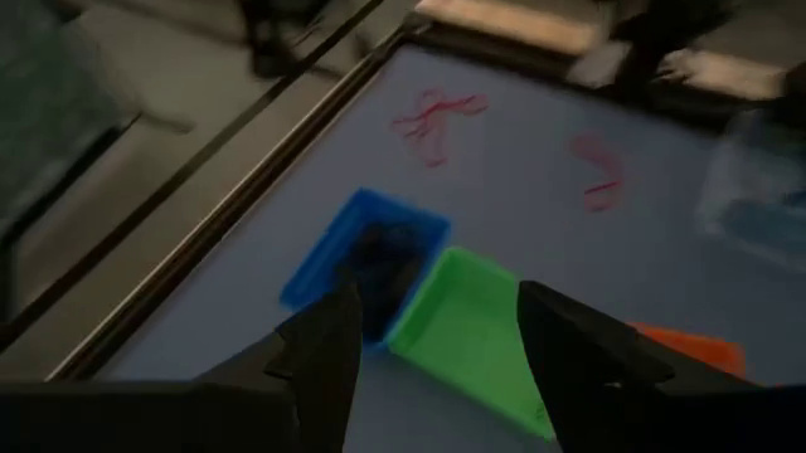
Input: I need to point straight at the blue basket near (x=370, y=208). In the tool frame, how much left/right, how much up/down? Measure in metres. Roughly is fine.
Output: 0.05 metres to the left / 0.08 metres down.
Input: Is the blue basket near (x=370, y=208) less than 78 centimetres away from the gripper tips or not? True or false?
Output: True.
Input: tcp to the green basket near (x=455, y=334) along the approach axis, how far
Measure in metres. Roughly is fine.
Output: 0.25 metres.
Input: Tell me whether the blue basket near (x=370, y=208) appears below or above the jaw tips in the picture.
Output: Above.
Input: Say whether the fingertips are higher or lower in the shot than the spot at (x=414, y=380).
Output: Higher.
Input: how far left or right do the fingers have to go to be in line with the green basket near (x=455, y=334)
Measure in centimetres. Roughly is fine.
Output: 4 centimetres to the right.
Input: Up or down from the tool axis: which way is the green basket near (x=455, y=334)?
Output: Down.
